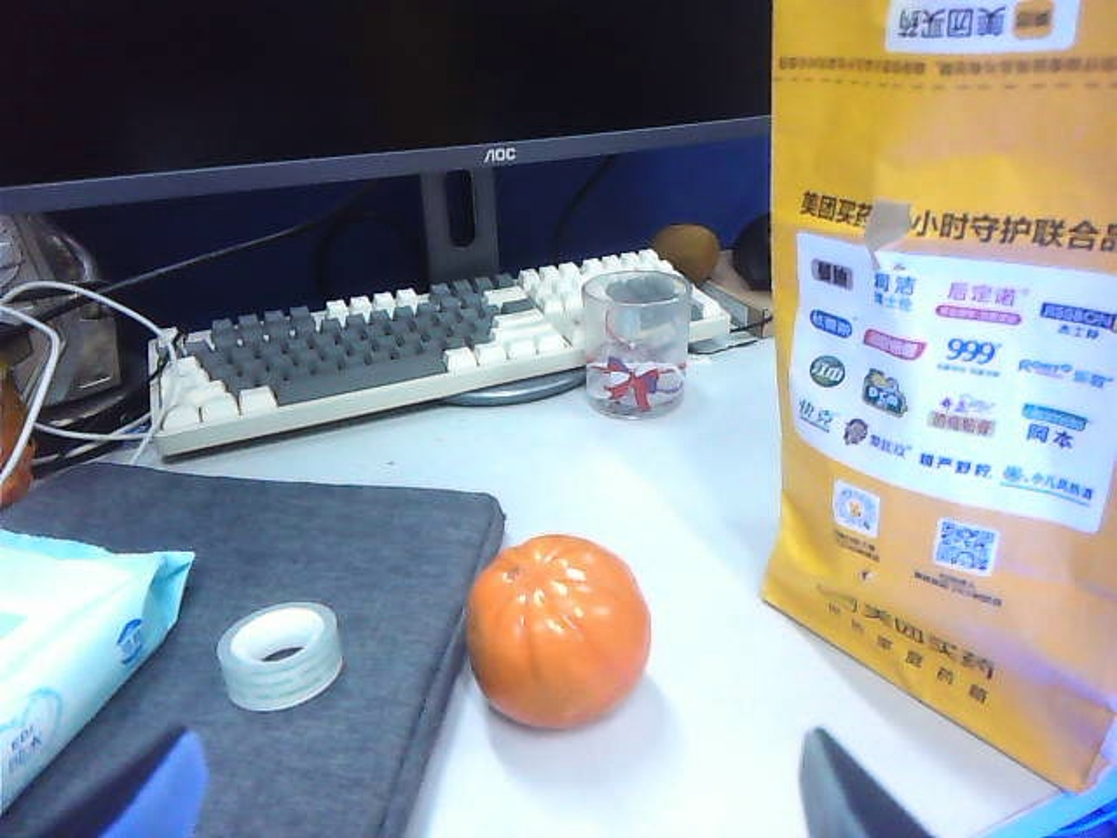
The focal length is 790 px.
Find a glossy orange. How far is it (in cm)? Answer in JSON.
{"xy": [555, 620], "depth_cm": 29.9}
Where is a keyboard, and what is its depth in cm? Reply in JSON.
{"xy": [266, 374], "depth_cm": 56.1}
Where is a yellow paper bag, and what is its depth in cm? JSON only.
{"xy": [945, 130], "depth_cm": 23.5}
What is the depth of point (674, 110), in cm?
61.9
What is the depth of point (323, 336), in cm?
60.3
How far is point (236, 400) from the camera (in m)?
0.54
